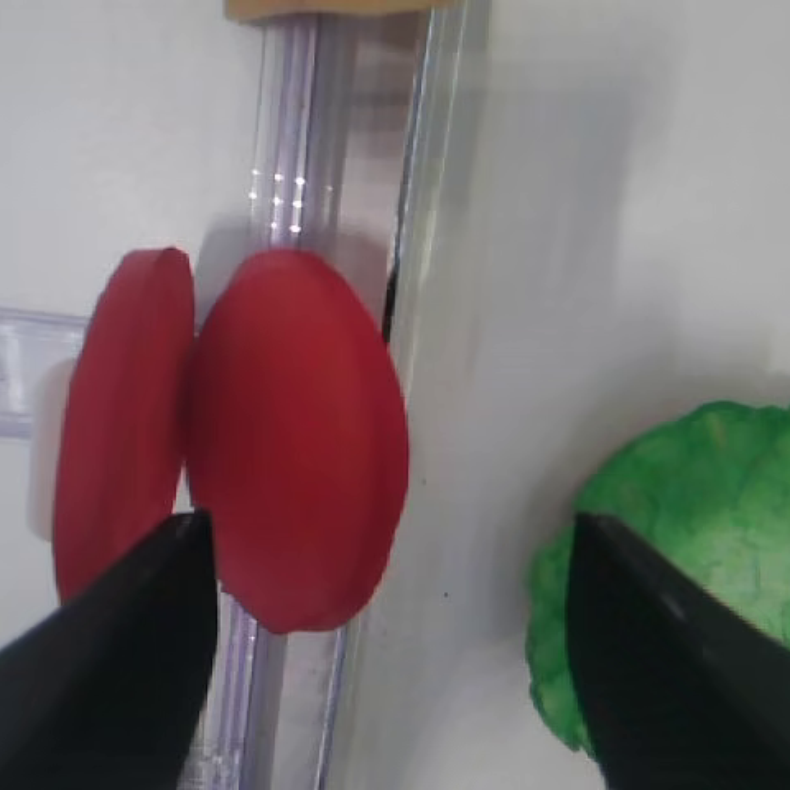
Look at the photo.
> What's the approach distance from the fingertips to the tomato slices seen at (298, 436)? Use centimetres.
3 cm.
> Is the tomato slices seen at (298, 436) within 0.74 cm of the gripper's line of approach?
no
